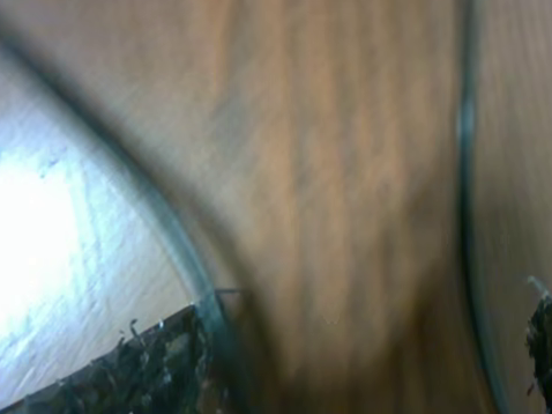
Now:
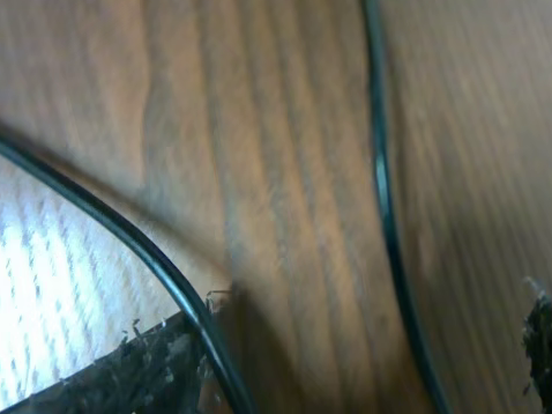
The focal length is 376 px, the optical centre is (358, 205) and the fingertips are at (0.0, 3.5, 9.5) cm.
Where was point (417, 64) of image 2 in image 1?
[494, 20]
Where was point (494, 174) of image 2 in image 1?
[549, 144]
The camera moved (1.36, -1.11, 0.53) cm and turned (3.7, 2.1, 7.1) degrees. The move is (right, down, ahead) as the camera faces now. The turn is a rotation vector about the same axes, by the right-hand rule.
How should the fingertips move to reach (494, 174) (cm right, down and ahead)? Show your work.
In image 1: (549, 144)
Lens distortion: small
Without the rotation = (549, 144) rotated by (-3.7, -2.1, -7.1) degrees = (523, 148)
Shift in x = 523 - 494 = 29 px
Pixels from centre = 523 - 358 = 165 px
Depth = (focal length · move right - pixels from centre · move ahead) / shift = (376 · 1.36 - 165 · 0.53) / 29 = (511.36 - 87.45) / 29 = 423.91 / 29 = 14.6 cm
Right of the camera = (x - centre x) · depth / focal length = (494 - 358) · 14.6 / 376 = 5.3 cm
Down from the camera = (y - centre y) · depth / focal length = (174 - 205) · 14.6 / 376 = -1.2 cm
Offset = (right, down, depth) - fingertips = (5.3, -1.2, 14.6) - (0.0, 3.5, 9.5) = (5.3, -4.7, 5.1) cm
Between the fingers? no
